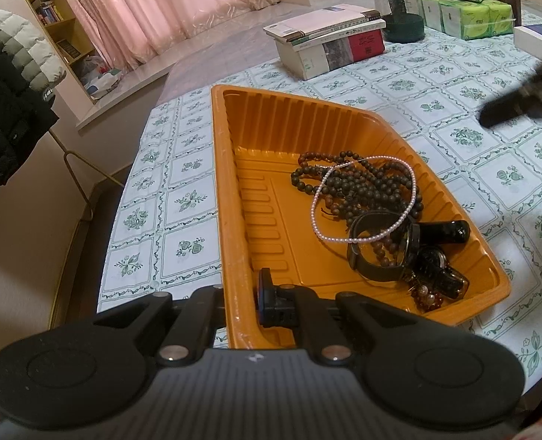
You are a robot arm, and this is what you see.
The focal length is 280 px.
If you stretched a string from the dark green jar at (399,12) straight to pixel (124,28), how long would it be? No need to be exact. Around 1.91 m.
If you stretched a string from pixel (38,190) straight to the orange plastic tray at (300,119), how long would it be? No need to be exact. Around 1.40 m.
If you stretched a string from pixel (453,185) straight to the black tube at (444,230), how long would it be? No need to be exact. Around 0.13 m.
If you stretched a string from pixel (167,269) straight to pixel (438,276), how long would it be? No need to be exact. Around 0.29 m.
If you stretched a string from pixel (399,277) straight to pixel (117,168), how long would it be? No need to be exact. Around 1.74 m.
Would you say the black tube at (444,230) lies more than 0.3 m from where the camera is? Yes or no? No.
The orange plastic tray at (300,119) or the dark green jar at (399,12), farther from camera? Looks like the dark green jar.
